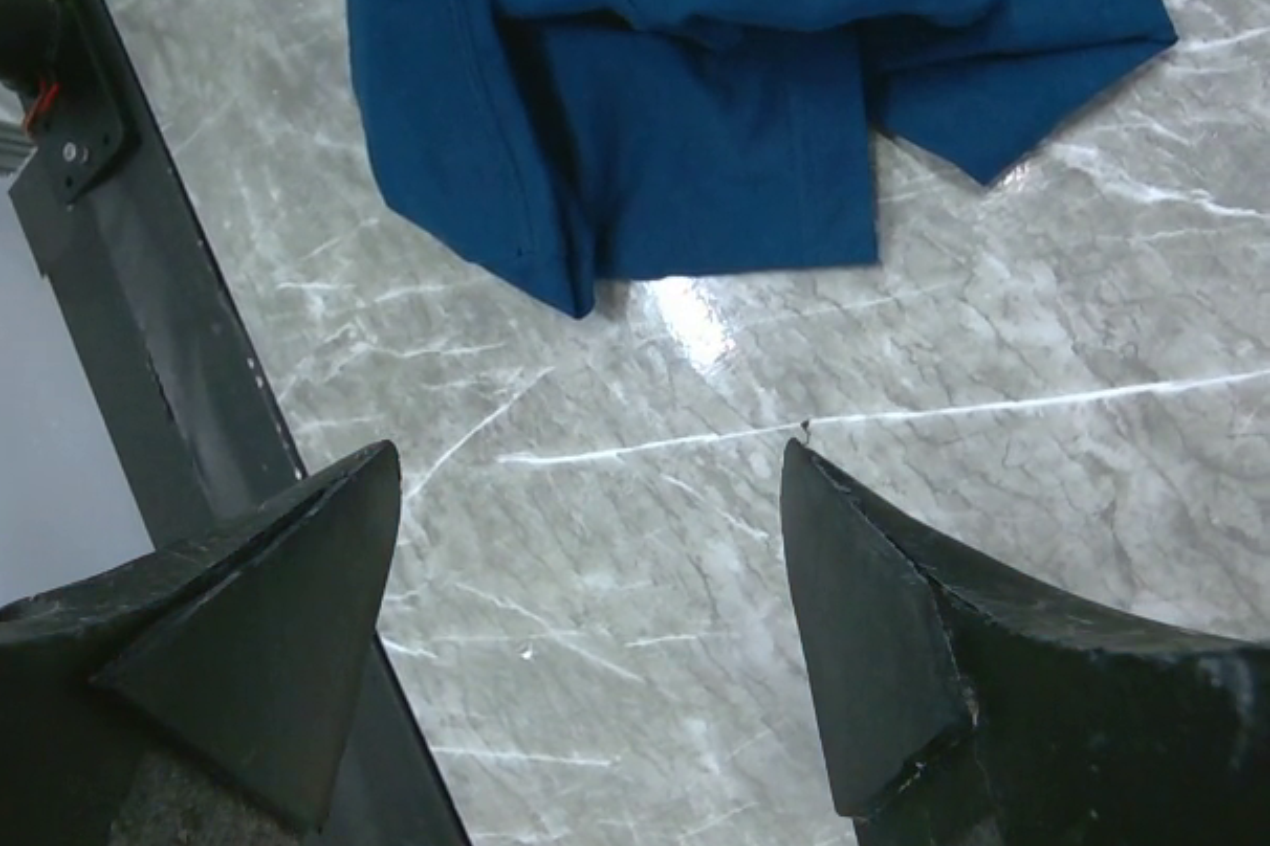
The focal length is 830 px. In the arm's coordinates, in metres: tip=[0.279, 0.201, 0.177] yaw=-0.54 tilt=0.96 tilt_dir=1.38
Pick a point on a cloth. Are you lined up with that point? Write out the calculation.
Cloth: pixel (629, 68)
Going straight down, the gripper lands at: (804, 414)
Offset right in the picture ~ -0.050 m
Offset up in the picture ~ 0.118 m
Picture right, in the arm's axes = (cos(yaw), sin(yaw)) = (cos(-0.54), sin(-0.54)) = (0.858, -0.514)
Picture up, in the arm's axes = (-sin(yaw), cos(yaw)) = (0.514, 0.858)
Move = offset right * picture right + offset up * picture up = -0.050 * (0.858, -0.514) + 0.118 * (0.514, 0.858) = (0.018, 0.127) m
Goal = tip + move = (0.279, 0.201) + (0.018, 0.127) = (0.297, 0.328) m
Distance to move = sqrt(0.018**2 + 0.127**2) = 0.128 m
Lined up (within 0.02 m)? 0.128 >= 0.02, so no
